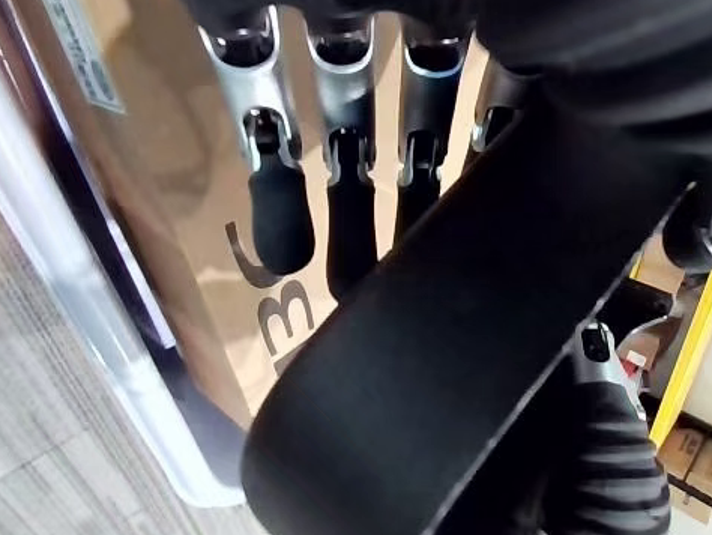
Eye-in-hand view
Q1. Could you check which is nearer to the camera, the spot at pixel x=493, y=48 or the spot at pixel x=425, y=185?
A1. the spot at pixel x=493, y=48

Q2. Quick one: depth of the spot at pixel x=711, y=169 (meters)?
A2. 0.069 meters

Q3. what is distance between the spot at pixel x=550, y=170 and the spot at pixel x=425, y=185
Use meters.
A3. 0.054 meters

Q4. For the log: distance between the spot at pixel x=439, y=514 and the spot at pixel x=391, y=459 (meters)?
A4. 0.011 meters

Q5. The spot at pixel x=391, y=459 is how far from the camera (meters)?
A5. 0.074 meters

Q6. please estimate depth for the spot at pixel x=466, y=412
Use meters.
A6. 0.077 meters

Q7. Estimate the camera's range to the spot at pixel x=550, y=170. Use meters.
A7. 0.078 meters

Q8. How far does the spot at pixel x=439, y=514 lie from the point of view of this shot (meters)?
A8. 0.070 meters

